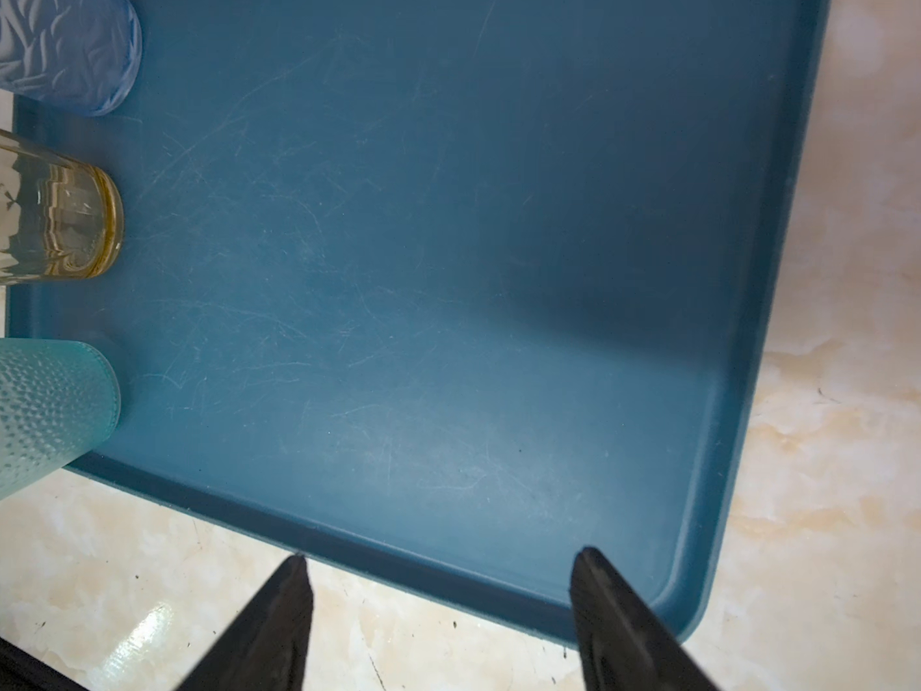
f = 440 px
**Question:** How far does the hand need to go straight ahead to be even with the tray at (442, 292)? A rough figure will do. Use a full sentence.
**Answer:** In the gripper's forward direction, the gap from the tips to the tray at (442, 292) measures 5 inches.

